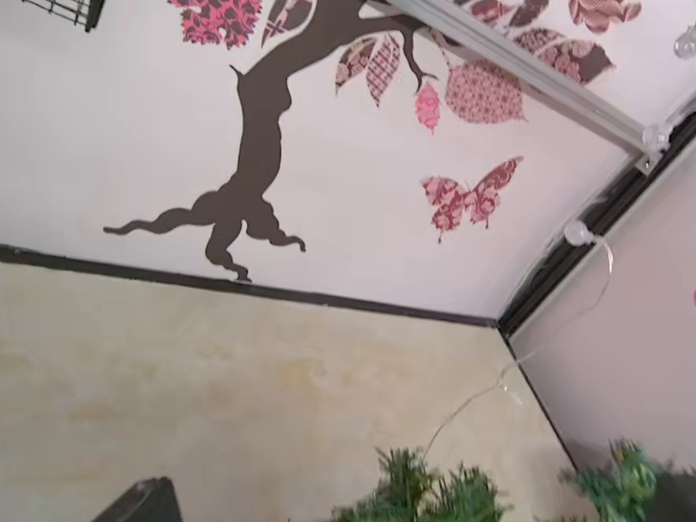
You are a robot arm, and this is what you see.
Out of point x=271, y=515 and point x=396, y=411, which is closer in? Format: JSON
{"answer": "point x=271, y=515"}
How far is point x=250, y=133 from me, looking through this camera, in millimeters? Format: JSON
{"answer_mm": 624}
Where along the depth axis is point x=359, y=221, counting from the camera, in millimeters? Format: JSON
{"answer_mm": 782}
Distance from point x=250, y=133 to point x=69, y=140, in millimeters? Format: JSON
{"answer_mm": 179}
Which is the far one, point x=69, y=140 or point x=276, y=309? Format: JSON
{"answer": "point x=276, y=309"}
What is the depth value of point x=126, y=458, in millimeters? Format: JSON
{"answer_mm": 516}
